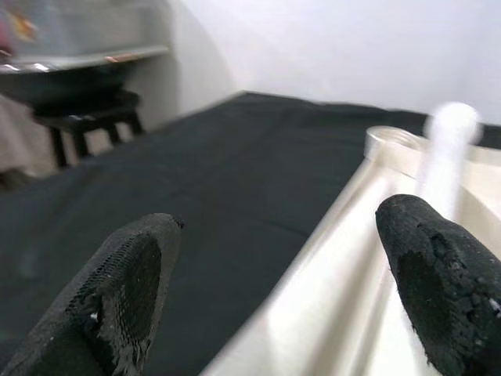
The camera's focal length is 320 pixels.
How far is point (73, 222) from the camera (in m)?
0.308
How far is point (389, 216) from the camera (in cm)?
9.0
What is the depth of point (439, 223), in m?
0.073
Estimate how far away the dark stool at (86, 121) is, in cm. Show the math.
Physical size ~ 24.4 cm
Opposite edges: (51, 137), (138, 100)
Size in the image = sqrt((138 - 51)**2 + (137 - 100)**2) = 95 px
Depth = focal length * physical size / size in the image = 320 * 24.4 / 95 = 82.2 cm
